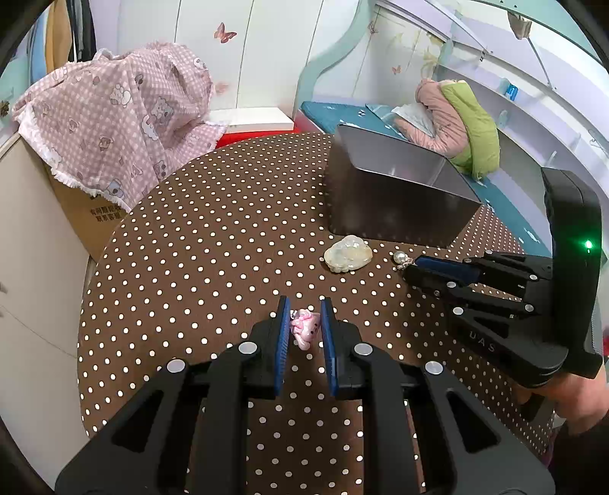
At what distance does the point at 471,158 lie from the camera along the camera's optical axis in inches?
40.24

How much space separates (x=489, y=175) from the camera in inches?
49.51

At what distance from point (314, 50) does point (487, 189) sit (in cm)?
139.4

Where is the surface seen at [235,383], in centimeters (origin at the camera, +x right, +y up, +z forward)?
(-2.1, -4.2, 6.0)

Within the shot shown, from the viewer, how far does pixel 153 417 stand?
0.144 feet

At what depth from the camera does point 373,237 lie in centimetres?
21.0

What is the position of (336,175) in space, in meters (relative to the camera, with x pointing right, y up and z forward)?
(0.028, 0.061, 0.198)

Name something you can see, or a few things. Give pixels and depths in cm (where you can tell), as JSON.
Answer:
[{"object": "brown polka-dot table", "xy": [190, 267], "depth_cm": 15.7}, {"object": "small pink charm", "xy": [305, 329], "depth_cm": 11.9}, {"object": "pink checked cloth", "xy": [114, 126]}, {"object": "cardboard box", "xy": [88, 217]}, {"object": "pale jade-like pendant", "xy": [347, 254], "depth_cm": 18.2}, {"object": "open grey metal box", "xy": [396, 198], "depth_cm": 17.4}]

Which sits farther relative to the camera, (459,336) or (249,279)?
(249,279)

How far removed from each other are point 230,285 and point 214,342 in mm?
43

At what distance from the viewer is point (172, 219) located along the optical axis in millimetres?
183

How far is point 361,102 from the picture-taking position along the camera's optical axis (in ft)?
4.803

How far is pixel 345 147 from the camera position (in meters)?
0.177

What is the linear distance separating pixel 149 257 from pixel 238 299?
81 mm

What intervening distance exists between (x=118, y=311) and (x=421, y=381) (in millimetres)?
178

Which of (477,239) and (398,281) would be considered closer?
(398,281)

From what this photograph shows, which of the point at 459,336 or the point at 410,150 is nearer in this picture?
the point at 459,336

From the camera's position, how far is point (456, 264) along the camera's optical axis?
16.1 cm
